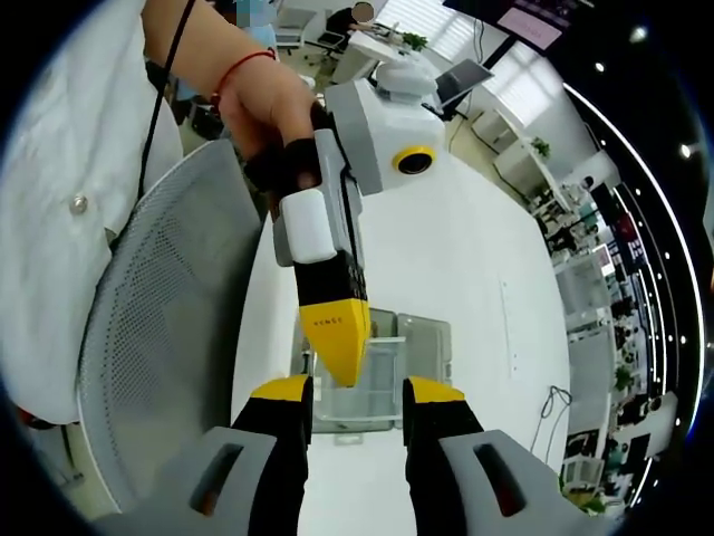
[INFO] lens-to-pixel 397,337 distance: 30.5 cm
[INFO] the box seen at 385,409 camera distance: 27.0 cm
[INFO] pixel 384,198 depth: 46.2 cm
